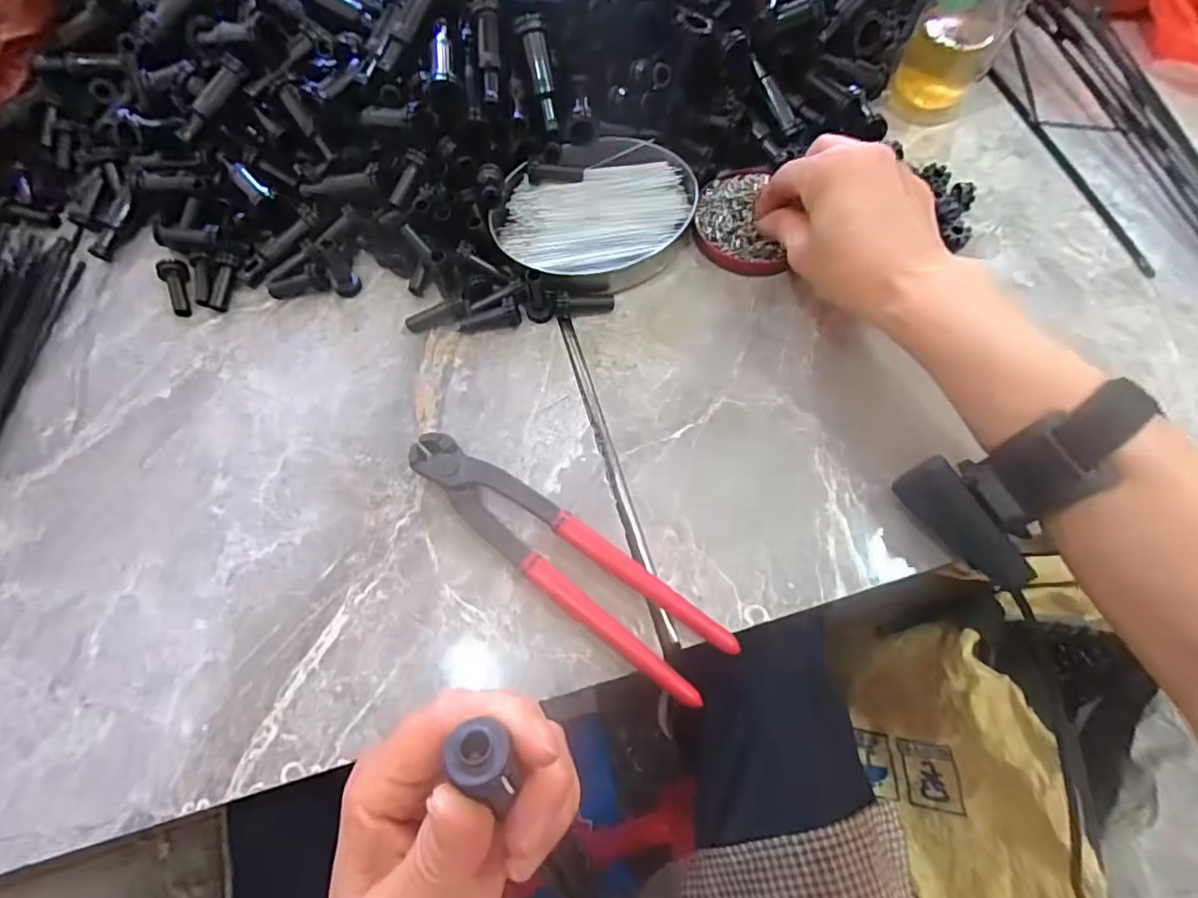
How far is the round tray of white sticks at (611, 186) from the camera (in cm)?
37.8
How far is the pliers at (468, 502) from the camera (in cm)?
30.5
